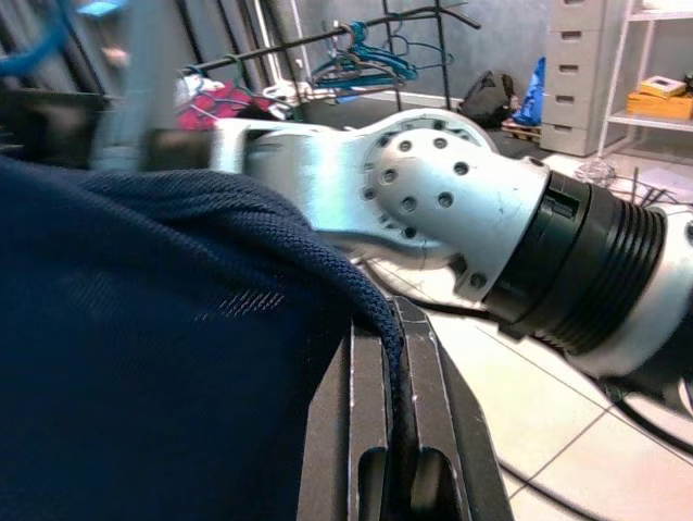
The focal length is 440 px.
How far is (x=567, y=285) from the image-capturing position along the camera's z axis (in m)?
0.155

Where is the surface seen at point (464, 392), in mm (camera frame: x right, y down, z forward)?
(20, 22, 75)

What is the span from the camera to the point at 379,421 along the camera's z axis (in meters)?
0.066

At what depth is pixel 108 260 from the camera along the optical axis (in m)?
0.097

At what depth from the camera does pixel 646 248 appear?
0.494 ft

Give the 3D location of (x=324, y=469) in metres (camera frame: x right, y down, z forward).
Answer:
(-0.003, 0.029, 0.061)

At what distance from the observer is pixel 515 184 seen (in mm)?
159

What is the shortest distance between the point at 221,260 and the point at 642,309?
0.461 feet

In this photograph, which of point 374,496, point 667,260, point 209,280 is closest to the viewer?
point 374,496

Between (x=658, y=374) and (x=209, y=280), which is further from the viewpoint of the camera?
(x=658, y=374)

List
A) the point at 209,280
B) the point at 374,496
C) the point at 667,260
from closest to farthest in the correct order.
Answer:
the point at 374,496 < the point at 209,280 < the point at 667,260

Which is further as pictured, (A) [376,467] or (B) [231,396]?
(B) [231,396]

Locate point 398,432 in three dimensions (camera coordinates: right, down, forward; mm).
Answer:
(8, 27, 68)

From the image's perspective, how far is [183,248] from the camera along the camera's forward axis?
9.6 cm

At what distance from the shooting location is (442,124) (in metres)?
0.174

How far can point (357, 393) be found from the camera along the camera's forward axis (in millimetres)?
71

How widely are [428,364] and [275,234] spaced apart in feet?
0.135

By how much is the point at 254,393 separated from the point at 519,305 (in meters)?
0.109

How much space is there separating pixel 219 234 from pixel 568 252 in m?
0.118

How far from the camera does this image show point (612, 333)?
0.516 ft

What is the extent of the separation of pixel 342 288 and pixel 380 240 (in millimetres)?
89

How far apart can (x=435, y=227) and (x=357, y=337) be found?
0.319ft

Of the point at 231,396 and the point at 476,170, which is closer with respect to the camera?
the point at 231,396
